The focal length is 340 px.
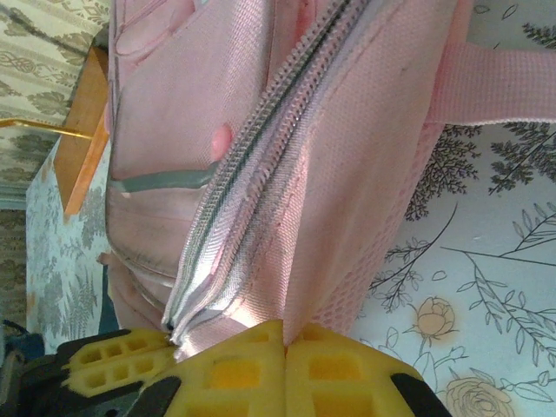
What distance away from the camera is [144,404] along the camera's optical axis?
0.056 m

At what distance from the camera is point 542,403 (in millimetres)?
130

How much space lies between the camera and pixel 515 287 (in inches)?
5.45

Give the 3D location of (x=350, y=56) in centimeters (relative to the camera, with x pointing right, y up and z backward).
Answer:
(1.9, 4.1, -9.1)

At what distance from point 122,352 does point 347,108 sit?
18.6 centimetres

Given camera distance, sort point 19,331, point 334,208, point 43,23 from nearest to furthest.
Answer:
point 334,208, point 43,23, point 19,331

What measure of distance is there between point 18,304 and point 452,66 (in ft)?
3.002

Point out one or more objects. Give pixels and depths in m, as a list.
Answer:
- zipper (261,148): 0.096 m

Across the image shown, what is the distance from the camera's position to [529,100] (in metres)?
0.134

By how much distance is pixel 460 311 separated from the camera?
15.2 cm

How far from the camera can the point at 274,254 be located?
10.5 cm

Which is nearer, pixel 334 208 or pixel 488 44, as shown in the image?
pixel 334 208

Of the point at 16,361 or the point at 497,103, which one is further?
the point at 16,361

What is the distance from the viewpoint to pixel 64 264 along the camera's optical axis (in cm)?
53.7

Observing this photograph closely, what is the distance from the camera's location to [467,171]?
153 mm

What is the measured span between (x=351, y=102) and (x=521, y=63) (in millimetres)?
91

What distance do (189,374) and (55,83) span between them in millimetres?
613

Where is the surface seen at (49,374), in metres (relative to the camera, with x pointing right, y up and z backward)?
(-0.120, -0.087, -0.174)
